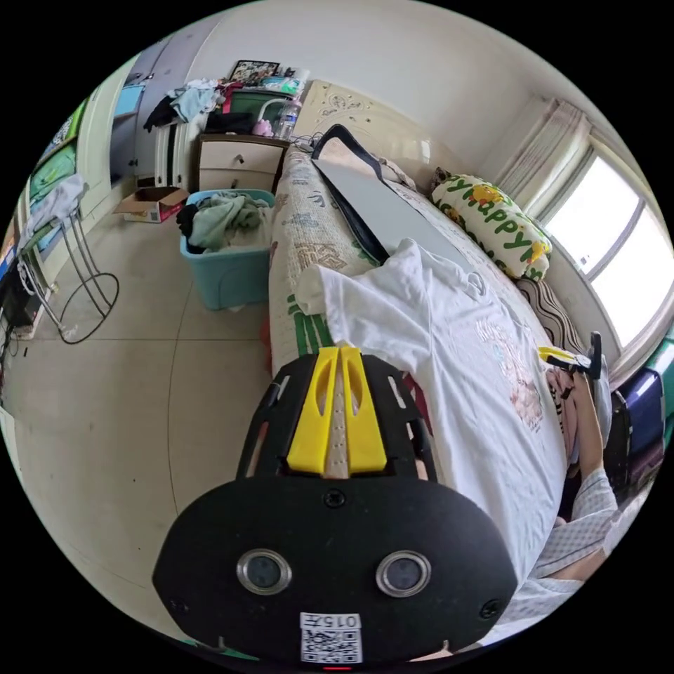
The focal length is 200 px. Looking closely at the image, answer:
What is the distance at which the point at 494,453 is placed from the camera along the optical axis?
0.597 ft

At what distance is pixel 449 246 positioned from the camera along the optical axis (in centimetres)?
60.1

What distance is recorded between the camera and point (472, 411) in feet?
0.670

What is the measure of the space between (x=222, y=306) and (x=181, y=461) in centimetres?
57.4

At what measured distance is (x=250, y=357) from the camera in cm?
66.4

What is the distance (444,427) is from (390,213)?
0.613 metres

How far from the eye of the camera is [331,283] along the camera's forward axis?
0.767 ft

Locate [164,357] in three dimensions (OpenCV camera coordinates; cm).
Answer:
(-60.7, 5.2, 52.8)

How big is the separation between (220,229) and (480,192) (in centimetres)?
177.8

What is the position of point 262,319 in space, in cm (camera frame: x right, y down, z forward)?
(-30.3, -9.6, 75.8)

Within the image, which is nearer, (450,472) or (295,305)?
(450,472)

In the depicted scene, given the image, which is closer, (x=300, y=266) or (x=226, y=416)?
(x=300, y=266)

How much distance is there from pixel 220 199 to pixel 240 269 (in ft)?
0.970

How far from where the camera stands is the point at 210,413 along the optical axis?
0.518 meters

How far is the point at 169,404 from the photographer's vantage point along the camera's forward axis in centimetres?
47.2

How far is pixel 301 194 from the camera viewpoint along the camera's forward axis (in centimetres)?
43.7

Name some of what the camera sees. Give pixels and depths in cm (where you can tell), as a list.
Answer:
- nightstand (235, 161)
- shirt (449, 365): 23.2 cm

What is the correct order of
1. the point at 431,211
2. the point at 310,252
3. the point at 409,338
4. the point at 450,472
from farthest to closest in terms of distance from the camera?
the point at 431,211 → the point at 310,252 → the point at 409,338 → the point at 450,472
